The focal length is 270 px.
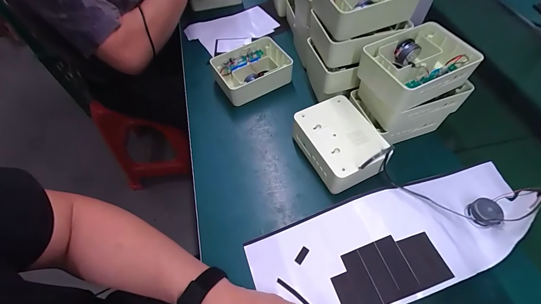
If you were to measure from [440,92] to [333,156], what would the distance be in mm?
184

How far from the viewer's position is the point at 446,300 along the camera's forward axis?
352 millimetres

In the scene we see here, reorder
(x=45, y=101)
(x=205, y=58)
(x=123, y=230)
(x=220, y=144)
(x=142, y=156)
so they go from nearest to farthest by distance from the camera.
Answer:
1. (x=123, y=230)
2. (x=220, y=144)
3. (x=205, y=58)
4. (x=142, y=156)
5. (x=45, y=101)

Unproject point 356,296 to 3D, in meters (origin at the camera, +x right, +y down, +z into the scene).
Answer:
(0.109, 0.183, 0.345)

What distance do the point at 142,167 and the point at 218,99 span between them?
0.74 meters

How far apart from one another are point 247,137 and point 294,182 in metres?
0.12

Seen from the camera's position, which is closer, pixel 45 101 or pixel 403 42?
pixel 403 42

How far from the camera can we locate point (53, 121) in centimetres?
154.3

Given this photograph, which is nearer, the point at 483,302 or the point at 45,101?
the point at 483,302

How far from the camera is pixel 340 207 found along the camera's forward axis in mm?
394

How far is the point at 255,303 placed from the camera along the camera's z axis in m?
0.31

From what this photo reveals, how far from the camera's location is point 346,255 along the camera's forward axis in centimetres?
36.7

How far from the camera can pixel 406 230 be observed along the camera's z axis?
36.7 centimetres

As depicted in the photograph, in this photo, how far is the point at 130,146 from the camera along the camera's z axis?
1.17 m

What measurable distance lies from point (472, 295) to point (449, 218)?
9.8 cm

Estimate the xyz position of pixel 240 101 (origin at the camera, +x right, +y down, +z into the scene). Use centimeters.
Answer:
(-5.8, -10.0, 53.9)

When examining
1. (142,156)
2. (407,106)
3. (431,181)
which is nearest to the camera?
(407,106)

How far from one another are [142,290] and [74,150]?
1593 mm

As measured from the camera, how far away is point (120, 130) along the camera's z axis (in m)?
0.97

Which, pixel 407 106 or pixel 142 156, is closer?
pixel 407 106

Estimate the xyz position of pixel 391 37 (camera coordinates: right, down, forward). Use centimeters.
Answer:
(18.7, -17.7, 42.3)

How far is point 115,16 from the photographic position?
0.50m

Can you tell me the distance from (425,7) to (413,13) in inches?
0.92
